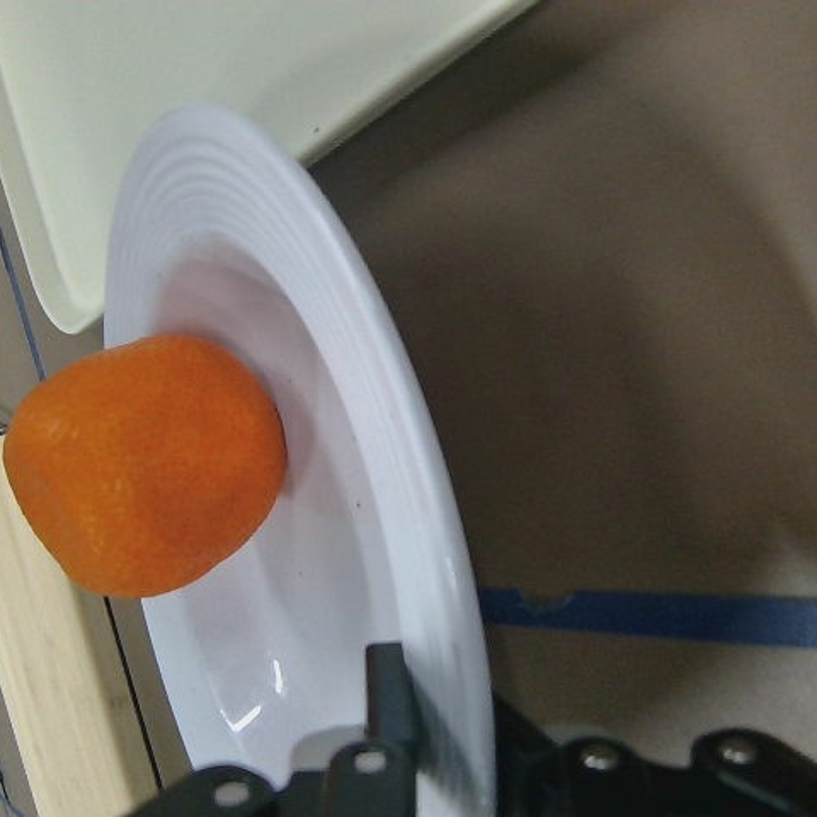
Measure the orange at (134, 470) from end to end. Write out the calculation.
Physical span ~ 7.3 cm
Edges: (34, 531), (266, 392)
Span in the image = sqrt((266 - 34)**2 + (531 - 392)**2) = 270 px
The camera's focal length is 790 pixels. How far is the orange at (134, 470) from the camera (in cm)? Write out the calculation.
Depth = focal length * physical span / span in the image = 790 * 7.3 / 270 = 21.4 cm
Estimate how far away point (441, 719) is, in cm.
12.2
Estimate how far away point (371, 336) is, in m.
0.12
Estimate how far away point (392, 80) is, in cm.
16.8
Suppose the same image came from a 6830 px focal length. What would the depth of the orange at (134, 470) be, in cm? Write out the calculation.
Depth = focal length * physical span / span in the image = 6830 * 7.3 / 270 = 184.7 cm
